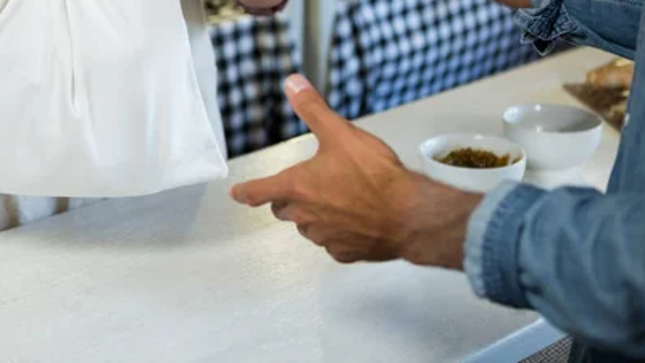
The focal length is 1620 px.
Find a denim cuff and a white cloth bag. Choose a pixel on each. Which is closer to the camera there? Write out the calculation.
Denim cuff: at (499, 242), depth ≈ 129.6 cm
White cloth bag: at (65, 60), depth ≈ 166.7 cm
Comparison: 129.6 < 166.7
Answer: denim cuff
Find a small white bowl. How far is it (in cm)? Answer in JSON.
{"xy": [471, 173], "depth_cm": 176.8}
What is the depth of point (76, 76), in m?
1.668
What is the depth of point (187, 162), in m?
1.685
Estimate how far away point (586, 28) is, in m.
1.598
